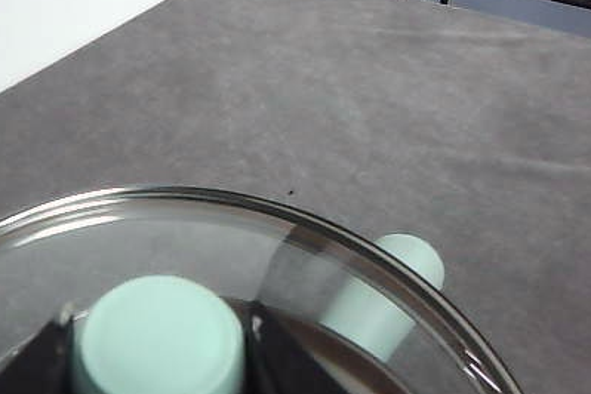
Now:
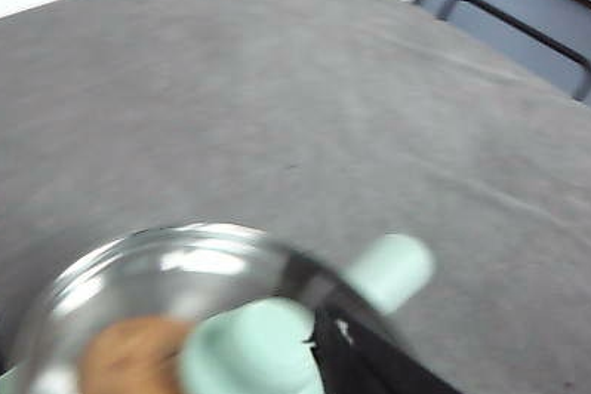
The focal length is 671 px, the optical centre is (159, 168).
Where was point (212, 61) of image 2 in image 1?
[185, 103]
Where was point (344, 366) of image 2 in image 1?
on the gripper
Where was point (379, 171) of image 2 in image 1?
[392, 171]
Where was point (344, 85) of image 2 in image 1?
[333, 91]
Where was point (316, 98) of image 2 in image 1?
[305, 113]
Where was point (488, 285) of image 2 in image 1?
[549, 269]
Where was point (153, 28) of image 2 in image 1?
[117, 87]
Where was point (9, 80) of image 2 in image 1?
out of view
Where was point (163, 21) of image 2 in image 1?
[127, 77]
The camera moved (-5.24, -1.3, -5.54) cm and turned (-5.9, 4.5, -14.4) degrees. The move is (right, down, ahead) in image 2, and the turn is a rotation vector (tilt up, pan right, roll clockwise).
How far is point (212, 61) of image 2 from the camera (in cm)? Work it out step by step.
Same point in image 1: (185, 103)
Lens distortion: small
With the camera's turn undone = (185, 103) rotated by (5.9, -4.5, 14.4) degrees = (157, 35)
Shift in x = 157 − 212 = -55 px
Pixels from centre = 157 − 159 = -2 px
Depth = (focal length × move right − pixels from centre × move ahead) / shift = (671 × (-5.24) − (-2) × (-5.54)) / (-55) = (-3516.04 − 11.08) / (-55) = -3527.12 / (-55) = 64.1 cm
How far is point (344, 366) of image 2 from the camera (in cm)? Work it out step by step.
Same point in image 1: it moves with the camera, so can't triangulate
Estimated depth ≈ 10.4 cm
